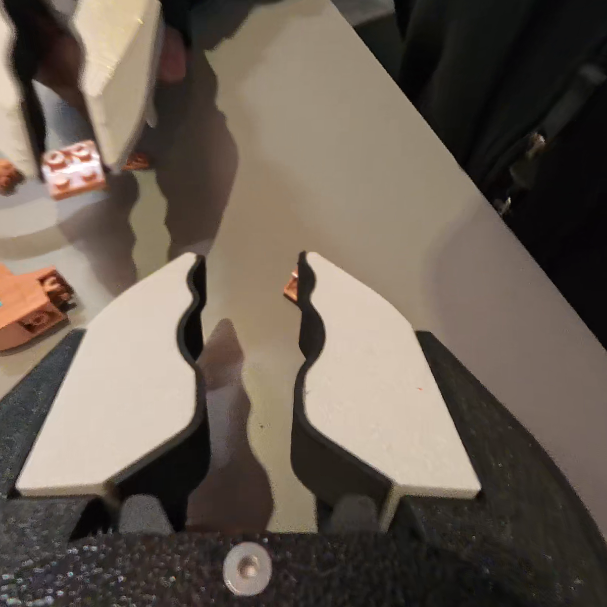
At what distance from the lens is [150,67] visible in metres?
0.122

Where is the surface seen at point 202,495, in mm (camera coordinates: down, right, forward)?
(69, -37, 145)

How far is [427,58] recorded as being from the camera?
241mm

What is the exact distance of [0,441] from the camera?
0.063 metres

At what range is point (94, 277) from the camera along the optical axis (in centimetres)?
17.7

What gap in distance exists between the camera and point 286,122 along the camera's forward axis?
231mm

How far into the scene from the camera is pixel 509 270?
0.660ft

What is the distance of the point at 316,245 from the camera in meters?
0.197

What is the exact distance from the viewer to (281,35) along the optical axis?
26.7 cm

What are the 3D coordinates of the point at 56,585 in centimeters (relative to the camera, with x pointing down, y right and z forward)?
(3.3, -2.9, 4.5)

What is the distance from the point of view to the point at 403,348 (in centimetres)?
9.2
